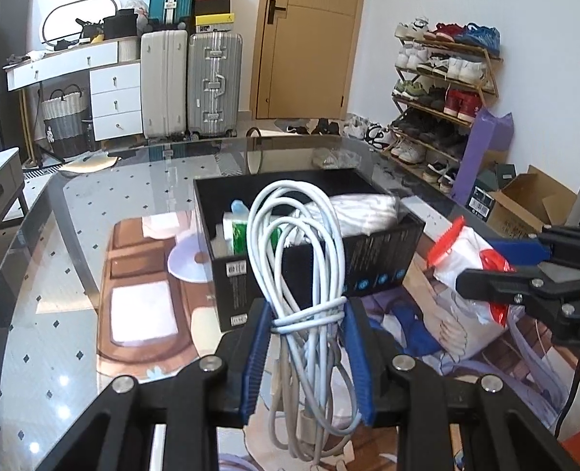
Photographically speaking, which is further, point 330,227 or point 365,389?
point 330,227

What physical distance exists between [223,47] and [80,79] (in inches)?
38.38

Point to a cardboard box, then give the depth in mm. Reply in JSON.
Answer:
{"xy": [522, 209], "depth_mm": 990}

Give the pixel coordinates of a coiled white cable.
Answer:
(295, 247)

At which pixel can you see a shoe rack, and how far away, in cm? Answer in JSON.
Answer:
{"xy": [445, 88], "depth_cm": 145.0}

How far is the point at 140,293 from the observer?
0.772 ft

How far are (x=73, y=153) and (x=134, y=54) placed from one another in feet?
2.524

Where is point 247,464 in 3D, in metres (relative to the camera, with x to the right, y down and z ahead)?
(-0.027, 0.134, 0.134)

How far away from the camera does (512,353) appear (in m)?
0.201

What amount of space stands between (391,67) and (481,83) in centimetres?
100.0

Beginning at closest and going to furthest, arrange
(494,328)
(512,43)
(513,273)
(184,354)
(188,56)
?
(513,273), (184,354), (494,328), (512,43), (188,56)

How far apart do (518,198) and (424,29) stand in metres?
1.123

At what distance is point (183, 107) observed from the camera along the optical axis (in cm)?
168.5

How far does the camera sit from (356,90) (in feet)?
8.017

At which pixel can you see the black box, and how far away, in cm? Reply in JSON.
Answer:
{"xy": [358, 267], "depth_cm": 22.8}

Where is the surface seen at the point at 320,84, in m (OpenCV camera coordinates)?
(0.257, -1.352, 2.400)

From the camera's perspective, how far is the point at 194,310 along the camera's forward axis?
230mm

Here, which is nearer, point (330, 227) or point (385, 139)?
point (330, 227)

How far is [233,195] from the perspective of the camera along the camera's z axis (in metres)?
0.279

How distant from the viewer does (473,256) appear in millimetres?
149

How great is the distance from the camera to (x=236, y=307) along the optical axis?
0.203 m
